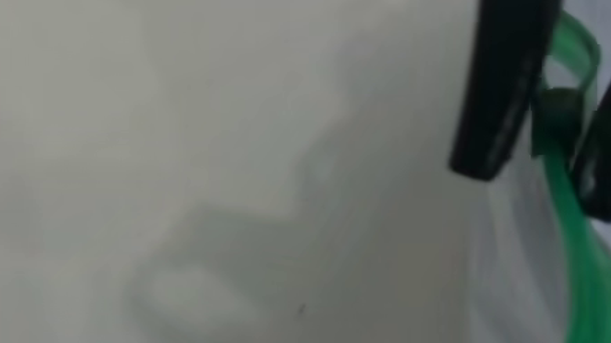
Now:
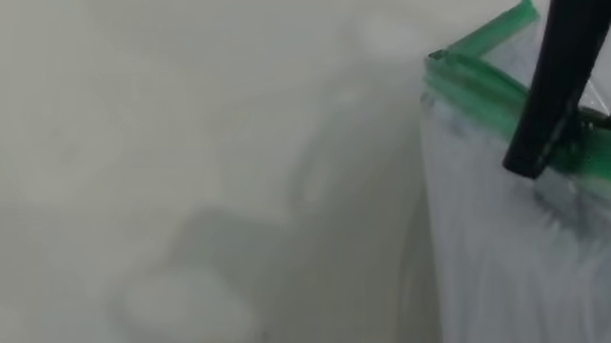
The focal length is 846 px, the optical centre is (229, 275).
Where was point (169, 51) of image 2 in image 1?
[163, 32]
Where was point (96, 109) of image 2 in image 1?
[94, 104]
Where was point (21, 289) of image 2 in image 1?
[40, 301]
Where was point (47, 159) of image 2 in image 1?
[51, 163]
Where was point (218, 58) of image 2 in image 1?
[213, 33]
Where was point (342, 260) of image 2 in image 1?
[362, 231]
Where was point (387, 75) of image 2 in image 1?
[390, 27]
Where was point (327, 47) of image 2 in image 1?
[325, 6]
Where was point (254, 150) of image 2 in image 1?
[259, 126]
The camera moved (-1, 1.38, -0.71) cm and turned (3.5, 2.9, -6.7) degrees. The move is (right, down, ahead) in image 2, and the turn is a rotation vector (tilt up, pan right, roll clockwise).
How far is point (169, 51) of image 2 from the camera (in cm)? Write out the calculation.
In image 1: (163, 32)
Lens distortion: small
Without the rotation = (163, 32) rotated by (-3.5, -2.9, 6.7) degrees = (147, 78)
Disparity in y = 78 - 51 = 27 px
Pixels from centre = 78 - 275 = -197 px
Depth = (focal length · move down - pixels from centre · move ahead) / disparity = (846 · 1.38 - (-197) · (-0.71)) / 27 = (1167.48 - 139.87) / 27 = 1027.61 / 27 = 38.1 cm
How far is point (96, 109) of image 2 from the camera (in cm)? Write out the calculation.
In image 1: (94, 104)
Lens distortion: small
Without the rotation = (94, 104) rotated by (-3.5, -2.9, 6.7) degrees = (69, 139)
Disparity in y = 139 - 109 = 30 px
Pixels from centre = 139 - 275 = -136 px
Depth = (focal length · move down - pixels from centre · move ahead) / disparity = (846 · 1.38 - (-136) · (-0.71)) / 30 = (1167.48 - 96.56) / 30 = 1070.92 / 30 = 35.7 cm
